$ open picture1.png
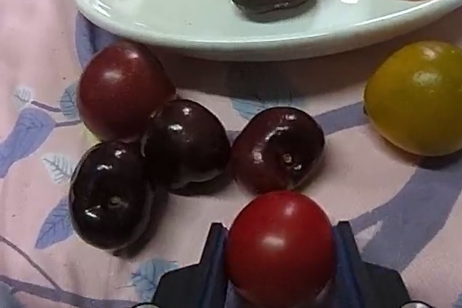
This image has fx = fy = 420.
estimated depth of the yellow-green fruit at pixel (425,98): 0.126 m.
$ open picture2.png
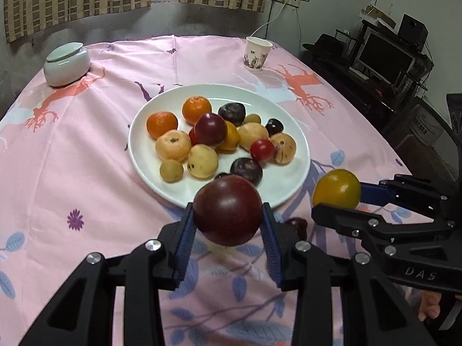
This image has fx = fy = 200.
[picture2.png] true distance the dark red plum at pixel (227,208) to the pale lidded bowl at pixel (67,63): 0.514 m.
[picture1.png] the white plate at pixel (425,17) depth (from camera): 0.141 m.
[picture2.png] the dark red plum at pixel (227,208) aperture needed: 0.038 m.
